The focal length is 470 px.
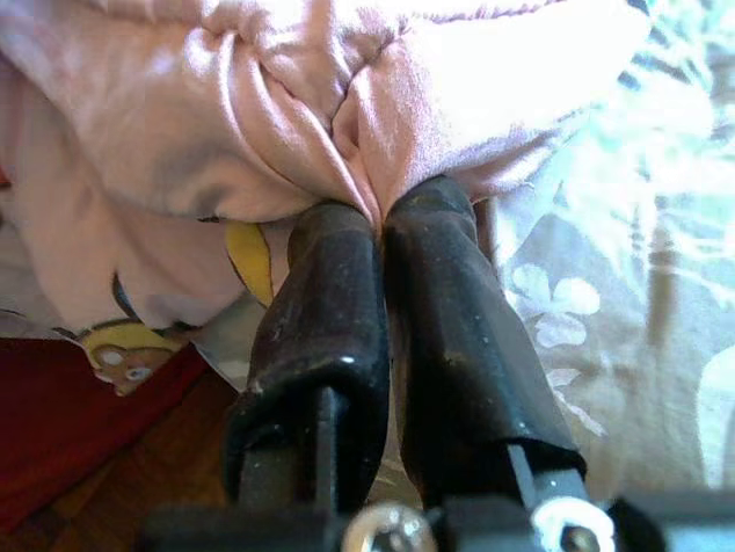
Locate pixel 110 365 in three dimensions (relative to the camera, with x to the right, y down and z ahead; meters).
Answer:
(-0.145, 0.051, 0.257)

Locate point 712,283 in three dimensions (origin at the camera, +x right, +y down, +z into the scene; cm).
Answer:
(17.3, 0.4, 22.9)

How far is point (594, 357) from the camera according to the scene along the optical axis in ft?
0.72

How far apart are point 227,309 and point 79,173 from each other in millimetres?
101

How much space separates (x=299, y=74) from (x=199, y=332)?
21.2cm

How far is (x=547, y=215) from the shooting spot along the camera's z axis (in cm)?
24.0

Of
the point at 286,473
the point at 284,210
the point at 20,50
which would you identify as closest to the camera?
the point at 286,473

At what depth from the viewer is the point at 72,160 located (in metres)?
0.23

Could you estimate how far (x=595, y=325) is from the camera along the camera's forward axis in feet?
0.74

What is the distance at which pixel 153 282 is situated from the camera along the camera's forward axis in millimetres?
231

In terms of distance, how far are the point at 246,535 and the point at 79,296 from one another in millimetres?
232

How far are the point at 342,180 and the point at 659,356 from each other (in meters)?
0.20

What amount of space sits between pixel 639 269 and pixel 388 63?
20.2cm

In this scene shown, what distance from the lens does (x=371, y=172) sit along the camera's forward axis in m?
0.08

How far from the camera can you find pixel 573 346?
0.22 m

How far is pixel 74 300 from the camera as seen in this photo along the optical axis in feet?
0.77

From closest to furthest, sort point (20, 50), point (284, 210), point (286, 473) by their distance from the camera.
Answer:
point (286, 473) < point (284, 210) < point (20, 50)

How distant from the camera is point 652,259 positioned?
0.773 ft

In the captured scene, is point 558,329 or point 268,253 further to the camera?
point 558,329

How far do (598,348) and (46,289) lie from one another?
28.0cm

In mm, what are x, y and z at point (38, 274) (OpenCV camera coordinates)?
(-172, -1, 237)

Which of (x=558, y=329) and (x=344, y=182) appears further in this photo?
(x=558, y=329)

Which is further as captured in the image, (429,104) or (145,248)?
(145,248)
